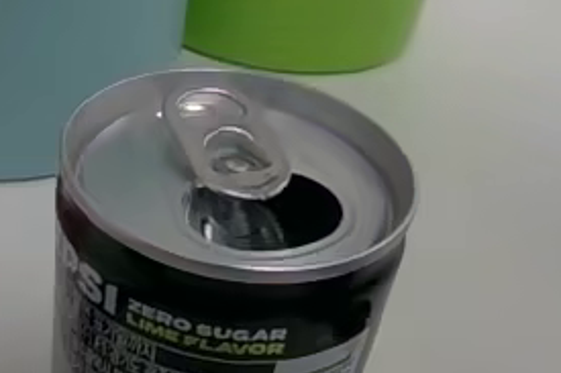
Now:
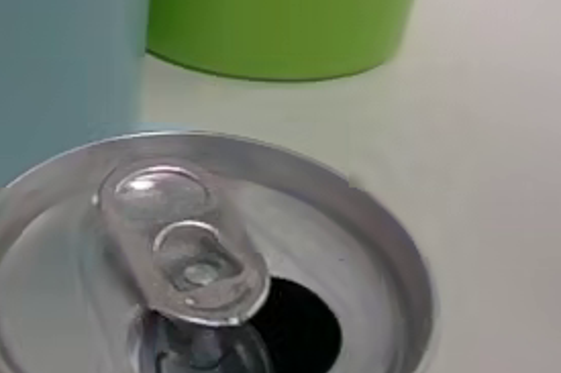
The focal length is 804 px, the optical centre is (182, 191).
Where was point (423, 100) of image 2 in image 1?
[429, 94]
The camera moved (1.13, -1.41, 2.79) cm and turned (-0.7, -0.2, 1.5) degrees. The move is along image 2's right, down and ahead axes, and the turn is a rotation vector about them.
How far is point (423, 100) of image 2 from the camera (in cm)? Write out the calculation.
Same point in image 1: (429, 94)
Lens distortion: small
With the camera's turn undone = (429, 94) rotated by (0.7, 0.2, -1.5) degrees = (430, 77)
Disparity in y = 77 - 100 = -23 px
Pixels from centre = 77 - 191 = -114 px
Depth = (focal length * move down - pixels from centre * move ahead) / disparity = (804 * (-1.41) - (-114) * 2.79) / (-23) = (-1133.64 - (-318.06)) / (-23) = -815.58 / (-23) = 35.5 cm
